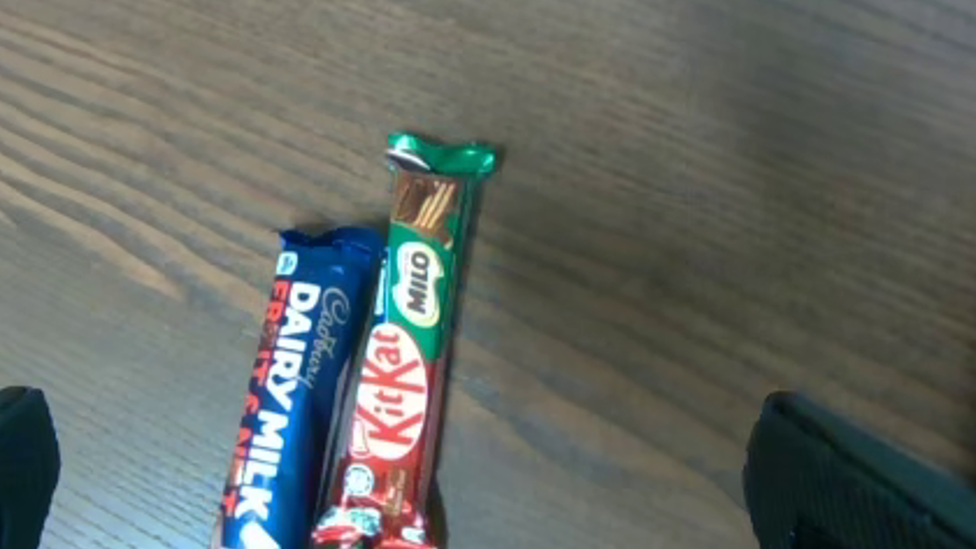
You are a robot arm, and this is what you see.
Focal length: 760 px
side-to-side offset of the KitKat bar at (375, 515) from fingertips
Answer:
0.5 cm left.
Is the KitKat bar at (375, 515) still farther away than 6 cm along the line the tool tip is pointing?
Answer:
Yes.
Need the vertical delta between the gripper's pointing axis and the KitKat bar at (375, 515) in tool coordinates.
Answer:
12.4 cm down.
